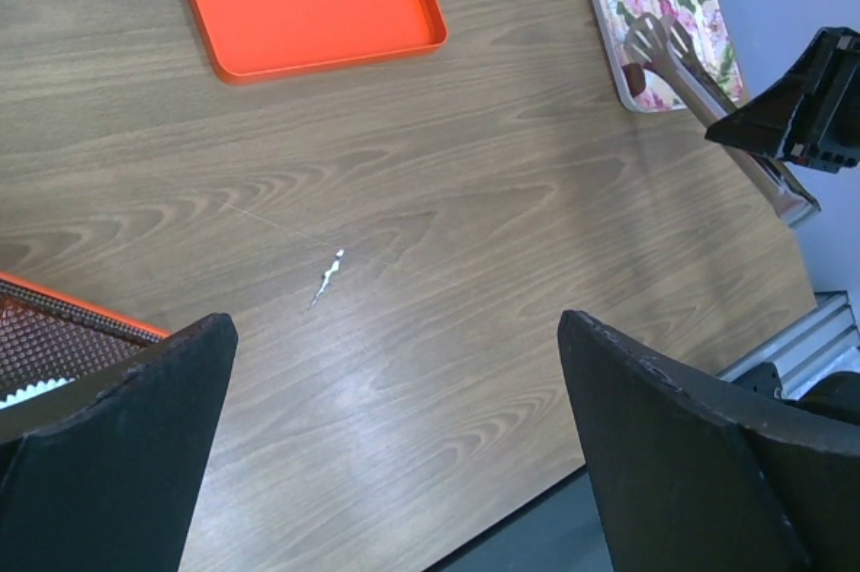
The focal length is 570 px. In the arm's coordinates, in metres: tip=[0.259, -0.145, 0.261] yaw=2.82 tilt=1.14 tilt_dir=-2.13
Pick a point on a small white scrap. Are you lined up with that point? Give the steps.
Small white scrap: at (339, 256)
Where the gripper would land, going straight down: (222, 353)
Error right in the image ≈ 0.080 m
Error up in the image ≈ 0.072 m
Image right, in the arm's axes = (cos(yaw), sin(yaw)) = (cos(2.82), sin(2.82)) = (-0.949, 0.316)
Image up, in the arm's axes = (-sin(yaw), cos(yaw)) = (-0.316, -0.949)
Move = error right × image right + error up × image up = 0.080 × (-0.949, 0.316) + 0.072 × (-0.316, -0.949) = (-0.099, -0.043) m
New position = tip + move = (0.259, -0.145) + (-0.099, -0.043) = (0.160, -0.188) m
Length of the move = √((-0.099)² + (-0.043)²) = 0.108 m
Lined up (within 0.02 m)? 0.108 ≥ 0.02, so no
